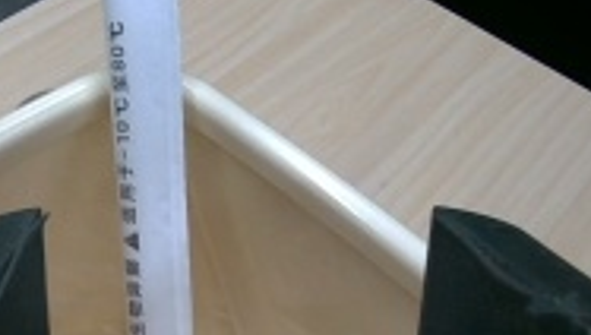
<question>Depth to the point at (368, 159), please.</question>
<answer>0.376 m</answer>
<question>Depth to the point at (58, 197), please.</question>
<answer>0.181 m</answer>
<question>Depth to the point at (393, 150), please.</question>
<answer>0.384 m</answer>
<question>Depth to the point at (260, 153), please.</question>
<answer>0.173 m</answer>
<question>Depth to the point at (545, 333), please.</question>
<answer>0.078 m</answer>
<question>Depth to the point at (225, 4), please.</question>
<answer>0.434 m</answer>
<question>What distance is the point at (48, 194) from the camera at?</question>
<answer>0.177 m</answer>
